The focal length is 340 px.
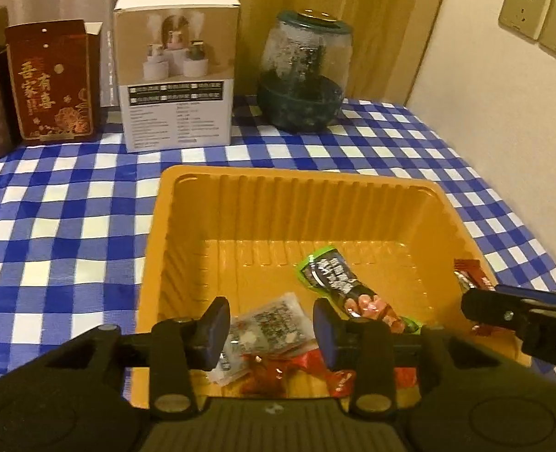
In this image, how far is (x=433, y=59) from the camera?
553 mm

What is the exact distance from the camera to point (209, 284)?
281 mm

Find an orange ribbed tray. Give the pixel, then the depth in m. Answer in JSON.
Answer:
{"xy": [199, 253], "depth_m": 0.297}

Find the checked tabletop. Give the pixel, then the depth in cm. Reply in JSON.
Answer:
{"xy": [29, 230], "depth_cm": 27.6}

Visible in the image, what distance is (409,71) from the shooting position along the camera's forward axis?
1.936ft

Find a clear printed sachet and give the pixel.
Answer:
(273, 326)

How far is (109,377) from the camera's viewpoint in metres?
0.068

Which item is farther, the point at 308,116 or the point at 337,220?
the point at 308,116

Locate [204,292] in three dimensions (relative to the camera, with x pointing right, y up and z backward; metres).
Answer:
(-0.060, -0.055, -0.274)

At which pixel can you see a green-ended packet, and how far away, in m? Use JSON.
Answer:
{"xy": [332, 280], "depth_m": 0.282}

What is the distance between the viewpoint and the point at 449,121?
0.550m

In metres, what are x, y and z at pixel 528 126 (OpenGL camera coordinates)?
(0.376, 0.147, -0.397)

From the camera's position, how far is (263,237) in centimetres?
32.3

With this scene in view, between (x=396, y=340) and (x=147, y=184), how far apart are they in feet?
1.078

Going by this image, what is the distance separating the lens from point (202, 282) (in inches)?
11.01

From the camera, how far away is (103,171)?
357 millimetres

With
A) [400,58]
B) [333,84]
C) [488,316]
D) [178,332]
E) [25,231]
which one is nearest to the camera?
[178,332]

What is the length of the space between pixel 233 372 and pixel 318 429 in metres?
0.173

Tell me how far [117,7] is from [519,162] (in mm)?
572

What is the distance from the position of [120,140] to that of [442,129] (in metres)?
0.545

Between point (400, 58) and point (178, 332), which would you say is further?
point (400, 58)
